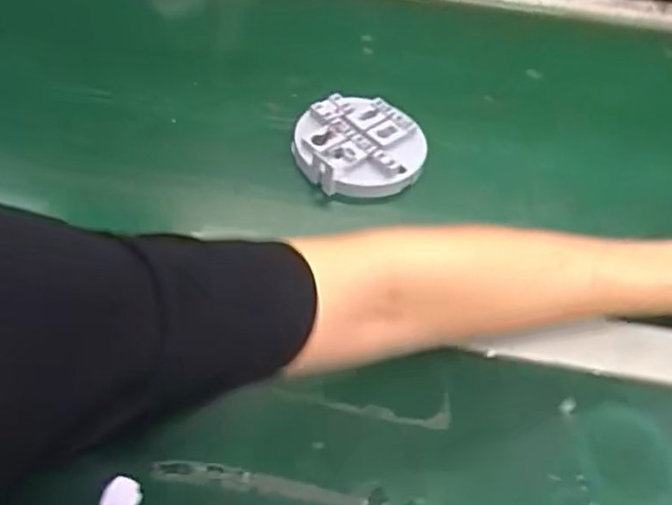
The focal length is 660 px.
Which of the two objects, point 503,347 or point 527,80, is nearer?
point 503,347

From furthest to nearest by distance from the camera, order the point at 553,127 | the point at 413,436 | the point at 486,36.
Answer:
the point at 486,36 → the point at 553,127 → the point at 413,436

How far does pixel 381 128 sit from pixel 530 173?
0.142m

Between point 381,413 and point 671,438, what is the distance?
16.6 centimetres

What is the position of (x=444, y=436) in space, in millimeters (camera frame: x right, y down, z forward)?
(61, 103, 381)

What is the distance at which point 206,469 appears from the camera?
348mm

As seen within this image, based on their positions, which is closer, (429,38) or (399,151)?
(399,151)

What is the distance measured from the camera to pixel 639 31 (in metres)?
0.677

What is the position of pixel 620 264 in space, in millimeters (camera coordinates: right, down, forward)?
(155, 6, 371)

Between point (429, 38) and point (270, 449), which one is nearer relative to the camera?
point (270, 449)

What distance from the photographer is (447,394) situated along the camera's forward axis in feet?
1.294

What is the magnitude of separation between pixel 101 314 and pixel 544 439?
0.260m

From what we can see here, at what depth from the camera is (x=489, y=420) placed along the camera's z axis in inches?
15.31

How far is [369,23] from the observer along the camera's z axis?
64.3cm

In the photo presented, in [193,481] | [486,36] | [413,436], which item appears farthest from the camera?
[486,36]

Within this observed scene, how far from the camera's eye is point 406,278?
32.8cm

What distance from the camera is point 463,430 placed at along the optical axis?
1.258ft

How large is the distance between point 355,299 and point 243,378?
0.225 ft

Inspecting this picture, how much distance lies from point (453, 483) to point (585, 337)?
0.135m

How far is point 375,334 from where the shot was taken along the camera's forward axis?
33.1 cm

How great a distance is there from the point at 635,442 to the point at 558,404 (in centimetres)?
4.4

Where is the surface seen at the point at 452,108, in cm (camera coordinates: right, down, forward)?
(10.1, -12.7, 57.9)

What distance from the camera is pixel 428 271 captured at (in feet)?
1.087
